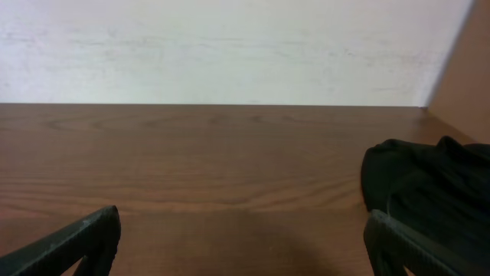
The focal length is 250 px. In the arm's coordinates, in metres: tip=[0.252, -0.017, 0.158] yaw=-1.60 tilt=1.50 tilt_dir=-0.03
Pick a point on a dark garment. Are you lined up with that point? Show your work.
Dark garment: at (426, 181)
Where the gripper would land if lowered straight down: below the picture
Error right in the picture ~ 0.244 m
Error up in the picture ~ 0.196 m
Picture right, in the arm's axes = (cos(yaw), sin(yaw)) = (cos(-1.60), sin(-1.60)) = (-0.029, -1.000)
Picture up, in the arm's axes = (-sin(yaw), cos(yaw)) = (1.000, -0.029)
Move = error right * picture right + error up * picture up = 0.244 * (-0.029, -1.000) + 0.196 * (1.000, -0.029) = (0.189, -0.250) m
Goal = tip + move = (0.252, -0.017) + (0.189, -0.250) = (0.441, -0.267) m
Length of the move = sqrt(0.189**2 + (-0.250)**2) = 0.313 m
Lined up (within 0.02 m)? 0.313 >= 0.02, so no
